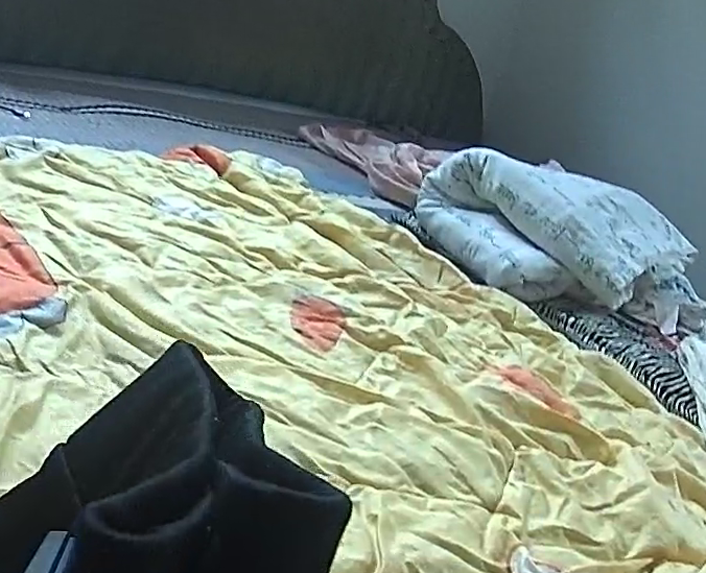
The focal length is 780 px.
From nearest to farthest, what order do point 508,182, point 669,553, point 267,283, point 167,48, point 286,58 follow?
point 669,553, point 267,283, point 508,182, point 167,48, point 286,58

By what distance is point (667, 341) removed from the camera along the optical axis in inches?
41.28

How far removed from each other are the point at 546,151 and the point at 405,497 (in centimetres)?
204.8

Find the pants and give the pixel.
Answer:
[193,469]

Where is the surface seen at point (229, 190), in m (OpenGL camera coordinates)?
(-0.134, 0.107, -0.854)

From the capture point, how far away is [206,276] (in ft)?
2.062

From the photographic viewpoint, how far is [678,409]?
87.1 cm

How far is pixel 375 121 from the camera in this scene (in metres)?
2.111

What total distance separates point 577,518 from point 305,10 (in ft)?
5.150

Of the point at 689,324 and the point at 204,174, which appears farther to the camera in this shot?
the point at 689,324

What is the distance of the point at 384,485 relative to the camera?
0.445 metres

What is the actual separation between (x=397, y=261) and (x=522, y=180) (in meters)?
0.324

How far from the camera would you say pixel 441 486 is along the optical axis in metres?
0.462

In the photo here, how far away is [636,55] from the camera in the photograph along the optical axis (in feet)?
6.873

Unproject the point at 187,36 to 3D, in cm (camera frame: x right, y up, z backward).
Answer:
(-33.8, 55.4, -163.0)

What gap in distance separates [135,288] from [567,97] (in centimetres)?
199.2

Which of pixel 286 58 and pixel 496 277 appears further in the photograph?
pixel 286 58

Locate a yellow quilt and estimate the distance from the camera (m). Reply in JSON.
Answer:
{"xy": [57, 260], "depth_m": 0.565}

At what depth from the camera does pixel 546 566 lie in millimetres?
428
